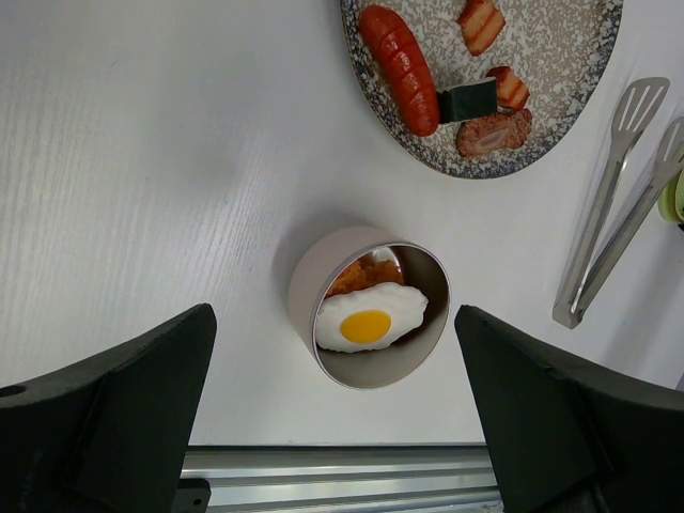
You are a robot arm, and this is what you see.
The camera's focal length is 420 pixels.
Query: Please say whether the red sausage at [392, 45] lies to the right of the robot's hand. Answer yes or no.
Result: yes
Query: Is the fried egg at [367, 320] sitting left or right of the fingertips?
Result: right
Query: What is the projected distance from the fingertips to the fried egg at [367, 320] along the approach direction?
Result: 86 mm
